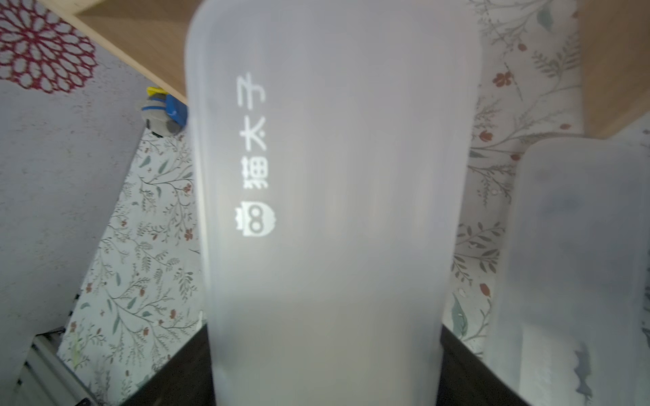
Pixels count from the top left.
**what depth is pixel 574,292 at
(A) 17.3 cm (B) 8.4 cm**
(A) 17.3 cm

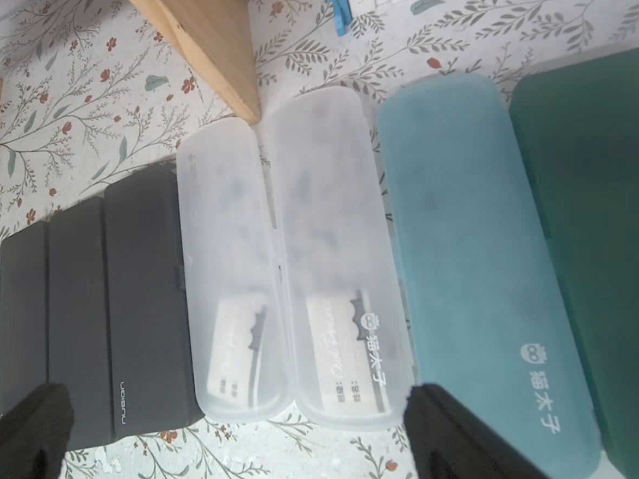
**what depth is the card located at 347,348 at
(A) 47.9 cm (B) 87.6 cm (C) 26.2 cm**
(C) 26.2 cm

